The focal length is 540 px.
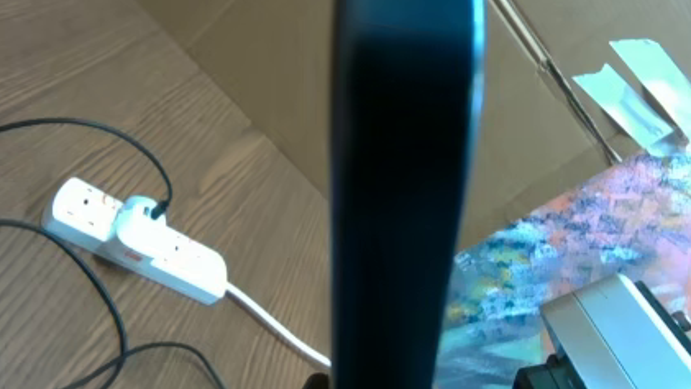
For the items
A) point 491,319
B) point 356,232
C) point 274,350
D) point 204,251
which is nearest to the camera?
point 356,232

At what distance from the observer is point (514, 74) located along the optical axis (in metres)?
0.851

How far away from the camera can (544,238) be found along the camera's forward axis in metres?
1.003

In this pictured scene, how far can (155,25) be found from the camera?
0.861m

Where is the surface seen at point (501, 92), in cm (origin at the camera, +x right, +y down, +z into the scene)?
(25.2, -16.4, 86.6)

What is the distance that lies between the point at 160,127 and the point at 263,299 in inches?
10.78

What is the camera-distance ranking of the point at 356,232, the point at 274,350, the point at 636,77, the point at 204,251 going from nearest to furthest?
the point at 356,232 < the point at 204,251 < the point at 274,350 < the point at 636,77

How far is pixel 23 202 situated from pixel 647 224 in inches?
38.27

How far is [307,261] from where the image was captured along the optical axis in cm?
82.7

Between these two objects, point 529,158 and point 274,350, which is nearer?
point 274,350

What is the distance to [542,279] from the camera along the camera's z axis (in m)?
1.047

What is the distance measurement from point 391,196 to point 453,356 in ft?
3.939

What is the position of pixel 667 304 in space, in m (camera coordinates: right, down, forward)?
(0.637, 0.218, 1.039)

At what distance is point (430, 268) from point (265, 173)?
2.742 ft

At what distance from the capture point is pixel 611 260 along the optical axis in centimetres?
100.7

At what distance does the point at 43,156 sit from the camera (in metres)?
0.554

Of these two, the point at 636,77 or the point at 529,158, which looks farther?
the point at 529,158

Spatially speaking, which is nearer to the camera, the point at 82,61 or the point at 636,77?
the point at 82,61

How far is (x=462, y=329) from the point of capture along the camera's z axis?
1130 mm

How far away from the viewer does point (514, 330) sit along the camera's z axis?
43.89 inches

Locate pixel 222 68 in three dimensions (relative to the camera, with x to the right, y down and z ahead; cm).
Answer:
(-20.6, -21.1, 90.0)

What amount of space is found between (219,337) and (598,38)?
2.265 feet

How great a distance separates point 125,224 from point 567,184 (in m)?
0.728
